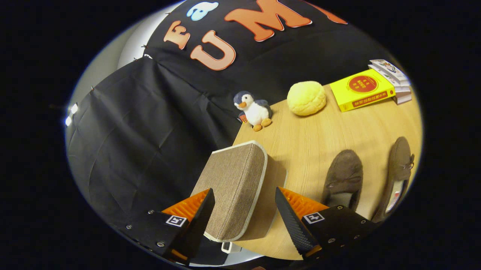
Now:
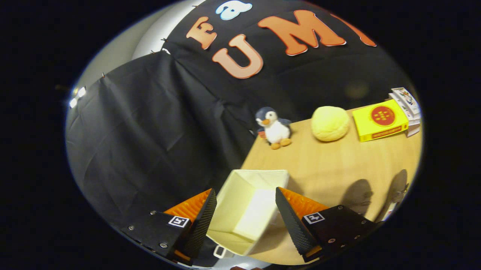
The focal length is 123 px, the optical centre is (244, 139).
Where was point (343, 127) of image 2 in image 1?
[318, 98]
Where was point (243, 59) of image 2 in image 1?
[217, 52]
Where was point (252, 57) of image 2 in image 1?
[225, 49]
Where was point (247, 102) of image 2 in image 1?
[229, 91]
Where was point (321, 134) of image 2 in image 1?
[296, 108]
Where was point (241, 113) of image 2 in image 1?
[225, 102]
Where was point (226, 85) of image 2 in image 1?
[206, 79]
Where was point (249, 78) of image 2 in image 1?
[226, 68]
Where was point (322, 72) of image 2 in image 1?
[293, 52]
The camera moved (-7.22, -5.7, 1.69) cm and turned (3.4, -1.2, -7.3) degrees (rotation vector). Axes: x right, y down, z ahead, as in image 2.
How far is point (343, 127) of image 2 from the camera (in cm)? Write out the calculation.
In image 1: (318, 98)
Lens distortion: too large to triangulate
Depth ≈ 34.4 cm
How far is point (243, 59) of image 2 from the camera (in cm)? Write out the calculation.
In image 1: (217, 52)
Lens distortion: too large to triangulate
Depth ≈ 60.4 cm
